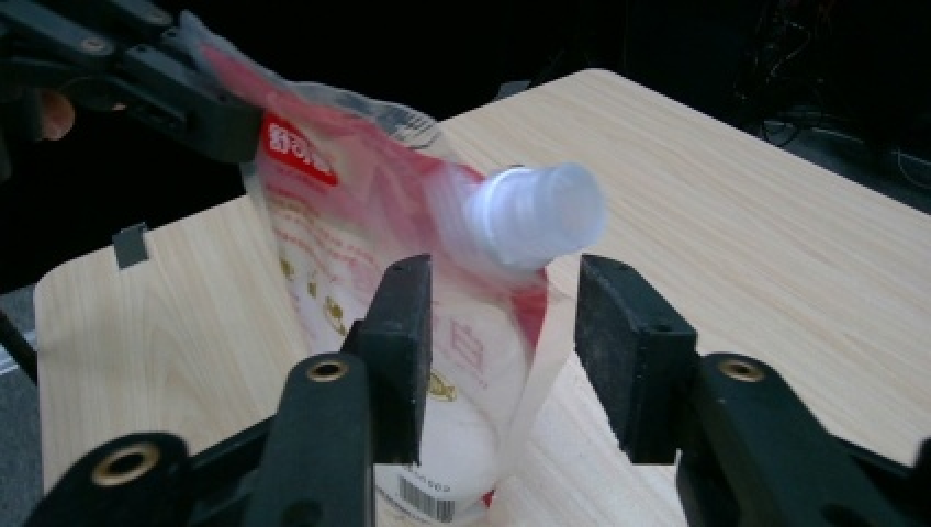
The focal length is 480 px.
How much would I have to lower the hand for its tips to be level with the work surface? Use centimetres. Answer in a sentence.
The fingertips are 16.8 cm off the work surface.
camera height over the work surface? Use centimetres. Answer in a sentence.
The camera is 25.3 cm above the work surface.
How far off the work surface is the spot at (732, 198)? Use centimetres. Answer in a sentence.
Relative to the work surface, the height of the spot at (732, 198) is 0.0 cm.
